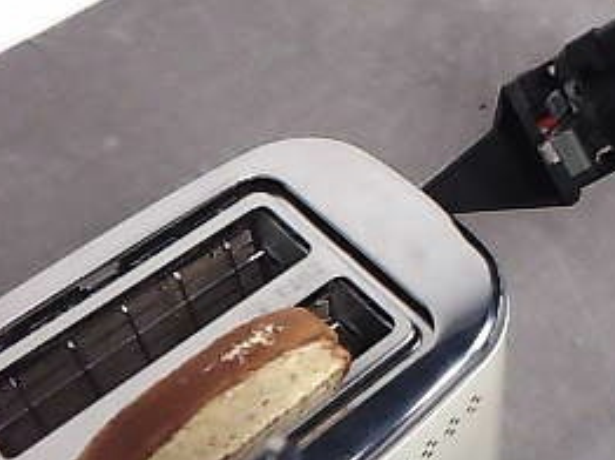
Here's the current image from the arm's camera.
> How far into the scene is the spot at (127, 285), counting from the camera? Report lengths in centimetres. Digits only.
45.0
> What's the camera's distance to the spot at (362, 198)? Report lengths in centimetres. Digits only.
46.4
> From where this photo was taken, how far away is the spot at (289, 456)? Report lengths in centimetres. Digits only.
12.7
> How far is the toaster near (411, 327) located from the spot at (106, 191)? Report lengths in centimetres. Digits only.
35.4
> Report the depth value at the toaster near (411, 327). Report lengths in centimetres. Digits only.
41.8
